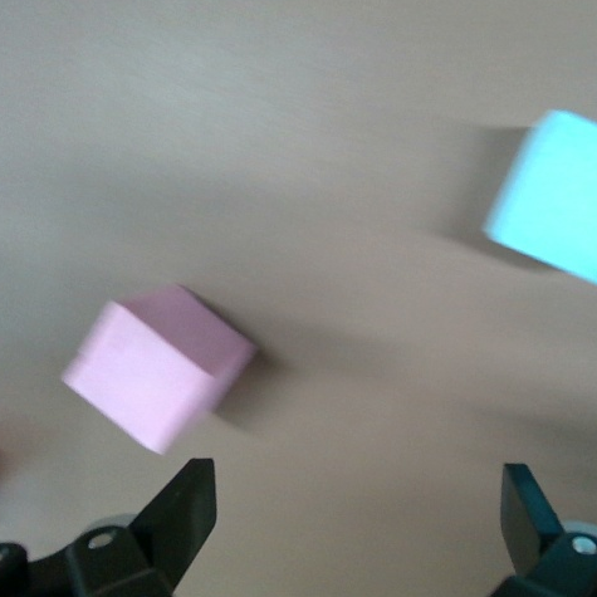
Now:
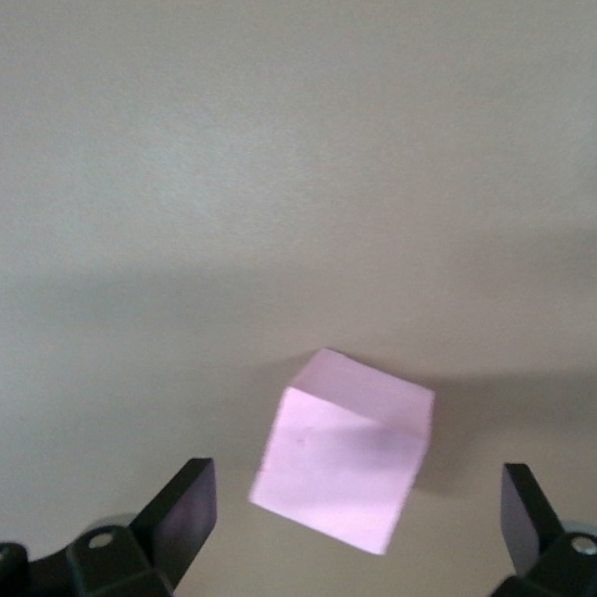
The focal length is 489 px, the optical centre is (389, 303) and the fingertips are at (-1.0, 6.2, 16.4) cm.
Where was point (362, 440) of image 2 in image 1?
[165, 363]
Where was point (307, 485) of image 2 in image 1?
[114, 384]
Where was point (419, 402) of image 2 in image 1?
[232, 349]
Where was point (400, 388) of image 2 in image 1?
[223, 335]
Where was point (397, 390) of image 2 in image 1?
[219, 335]
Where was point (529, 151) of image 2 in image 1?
[376, 177]
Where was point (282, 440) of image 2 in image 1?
[101, 342]
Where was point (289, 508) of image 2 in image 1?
[96, 397]
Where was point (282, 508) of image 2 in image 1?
[90, 395]
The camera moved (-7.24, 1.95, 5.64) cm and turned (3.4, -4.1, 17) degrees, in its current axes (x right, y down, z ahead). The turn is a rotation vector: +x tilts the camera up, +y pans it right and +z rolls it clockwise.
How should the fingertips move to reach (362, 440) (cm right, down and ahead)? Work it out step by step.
Same point in image 1: (165, 363)
Lens distortion: small
Corrected for the turn = (165, 363) rotated by (-3.4, 4.1, -17) degrees = (234, 447)
Parallax in x = 234 − 362 = -128 px
Pixels from centre = 234 − 389 = -155 px
Depth = (focal length × move right − pixels from centre × move ahead) / parallax = (489 × (-7.24) − (-155) × 5.64) / (-128) = (-3540.36 − (-874.2)) / (-128) = -2666.16 / (-128) = 20.8 cm
Right of the camera = (x − centre x) × depth / focal length = (362 − 389) × 20.8 / 489 = -1.1 cm
Down from the camera = (y − centre y) × depth / focal length = (440 − 303) × 20.8 / 489 = 5.8 cm
From the fingertips = (right, down, depth) − fingertips = (-1.1, 5.8, 20.8) − (-1.0, 6.2, 16.4) = (-0.1, -0.4, 4.4) cm
If I closed now, would that point be between the fingertips? no
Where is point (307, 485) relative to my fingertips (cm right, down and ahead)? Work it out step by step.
Same point in image 1: (114, 384)
Lens distortion: small
Corrected for the turn = (114, 384) rotated by (-3.4, 4.1, -17) degrees = (193, 481)
Parallax in x = 193 − 307 = -114 px
Pixels from centre = 193 − 389 = -196 px
Depth = (focal length × move right − pixels from centre × move ahead) / parallax = (489 × (-7.24) − (-196) × 5.64) / (-114) = (-3540.36 − (-1105.44)) / (-114) = -2434.92 / (-114) = 21.4 cm
Right of the camera = (x − centre x) × depth / focal length = (307 − 389) × 21.4 / 489 = -3.6 cm
Down from the camera = (y − centre y) × depth / focal length = (485 − 303) × 21.4 / 489 = 8.0 cm
From the fingertips = (right, down, depth) − fingertips = (-3.6, 8.0, 21.4) − (-1.0, 6.2, 16.4) = (-2.6, 1.8, 5.0) cm
If I closed now, would that point be between the fingertips? no
